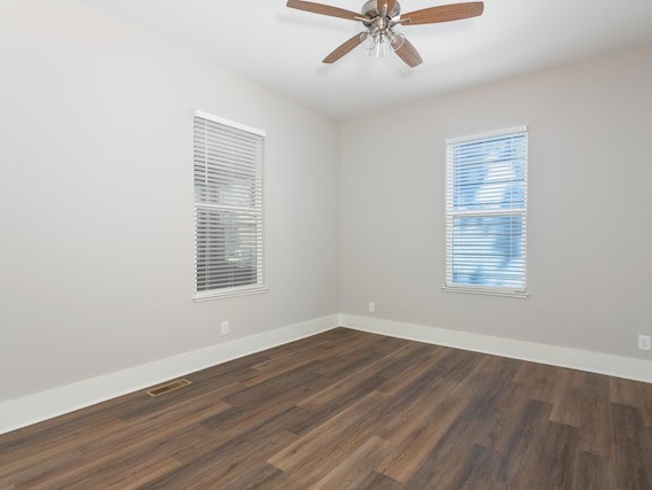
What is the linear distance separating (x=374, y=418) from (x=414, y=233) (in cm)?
245

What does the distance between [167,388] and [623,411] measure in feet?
11.3

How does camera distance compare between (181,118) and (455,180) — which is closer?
(181,118)

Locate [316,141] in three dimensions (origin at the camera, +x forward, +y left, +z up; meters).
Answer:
(4.63, 0.12, 1.38)

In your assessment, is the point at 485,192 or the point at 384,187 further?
the point at 384,187

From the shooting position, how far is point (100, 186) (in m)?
2.67

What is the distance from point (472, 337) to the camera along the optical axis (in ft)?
12.5

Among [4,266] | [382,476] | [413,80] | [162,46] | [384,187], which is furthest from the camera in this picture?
[384,187]

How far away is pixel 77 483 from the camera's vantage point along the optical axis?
1.76 m

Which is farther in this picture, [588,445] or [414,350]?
[414,350]

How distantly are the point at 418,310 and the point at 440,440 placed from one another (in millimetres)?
2209

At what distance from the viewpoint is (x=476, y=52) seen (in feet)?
10.1

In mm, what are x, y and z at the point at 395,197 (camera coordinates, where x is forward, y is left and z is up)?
(4436, -905, 604)

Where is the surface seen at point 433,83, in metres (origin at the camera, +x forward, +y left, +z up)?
(3.70, -1.17, 1.74)

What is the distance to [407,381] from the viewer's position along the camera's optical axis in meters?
2.99

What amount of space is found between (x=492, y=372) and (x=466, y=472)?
1585 mm

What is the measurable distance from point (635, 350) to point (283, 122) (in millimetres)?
4185

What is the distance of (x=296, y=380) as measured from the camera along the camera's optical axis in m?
3.03

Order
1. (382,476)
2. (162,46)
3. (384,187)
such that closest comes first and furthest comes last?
1. (382,476)
2. (162,46)
3. (384,187)

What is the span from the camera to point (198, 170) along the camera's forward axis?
3308 millimetres

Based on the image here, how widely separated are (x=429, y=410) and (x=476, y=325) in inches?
64.8

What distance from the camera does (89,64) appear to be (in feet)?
8.55

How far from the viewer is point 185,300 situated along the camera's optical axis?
10.5 ft
